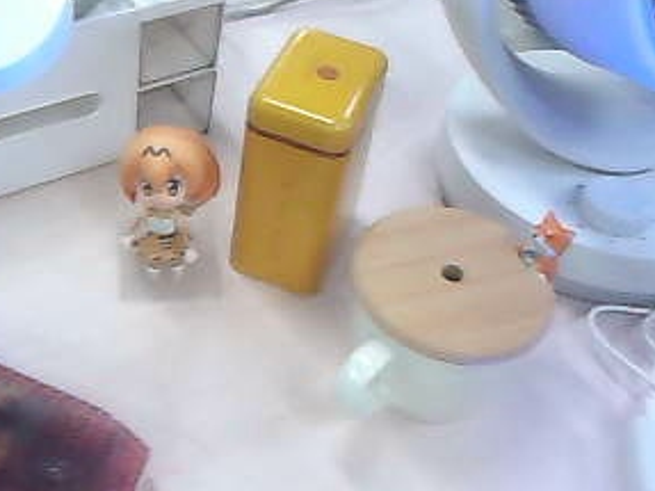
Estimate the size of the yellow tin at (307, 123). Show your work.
Actual size ≈ 15.1 cm
Opposite edges: (268, 279), (330, 36)
Size in the image = √((330 - 268)² + (279 - 36)²) = 251 px
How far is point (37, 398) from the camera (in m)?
0.52
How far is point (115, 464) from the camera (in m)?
0.50
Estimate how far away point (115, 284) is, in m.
0.63
